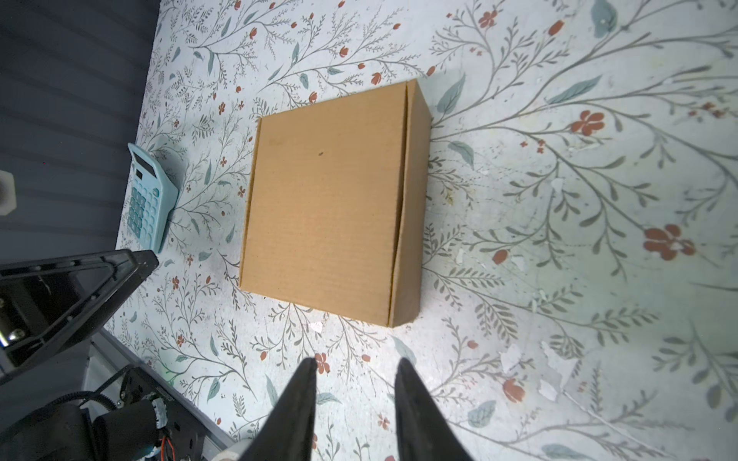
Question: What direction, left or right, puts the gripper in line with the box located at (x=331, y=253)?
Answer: left

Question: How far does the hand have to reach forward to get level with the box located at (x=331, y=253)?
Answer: 9.5 centimetres

